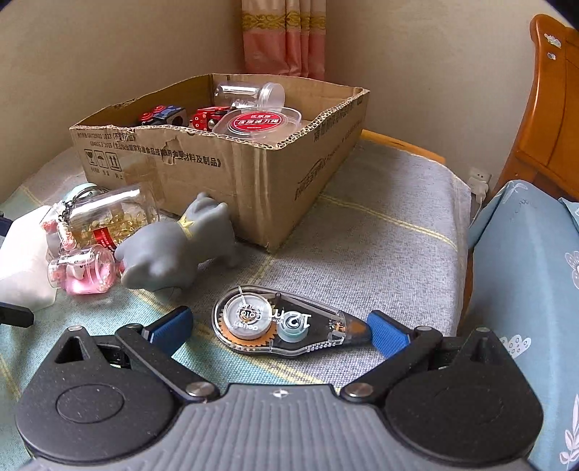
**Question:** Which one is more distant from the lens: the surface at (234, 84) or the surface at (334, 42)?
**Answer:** surface at (334, 42)

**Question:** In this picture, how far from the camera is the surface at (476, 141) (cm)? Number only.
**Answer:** 72.5

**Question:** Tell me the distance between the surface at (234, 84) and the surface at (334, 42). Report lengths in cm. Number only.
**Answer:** 72.1

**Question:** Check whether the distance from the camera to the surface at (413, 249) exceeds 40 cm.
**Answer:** Nope.

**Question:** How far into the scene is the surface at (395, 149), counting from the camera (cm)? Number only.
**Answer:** 32.1

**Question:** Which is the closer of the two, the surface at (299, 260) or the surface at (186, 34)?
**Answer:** surface at (299, 260)

